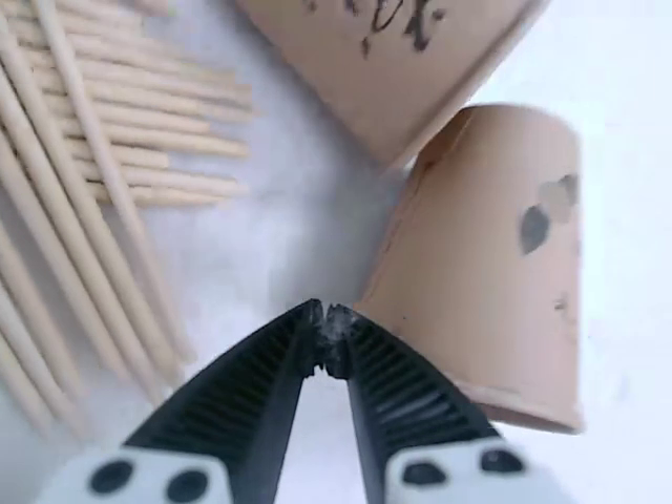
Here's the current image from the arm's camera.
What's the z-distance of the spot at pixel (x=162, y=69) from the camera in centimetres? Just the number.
15.3

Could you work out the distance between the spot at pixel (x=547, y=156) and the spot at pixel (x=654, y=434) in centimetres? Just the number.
17.7

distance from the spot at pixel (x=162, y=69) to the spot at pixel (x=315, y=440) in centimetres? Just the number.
13.8

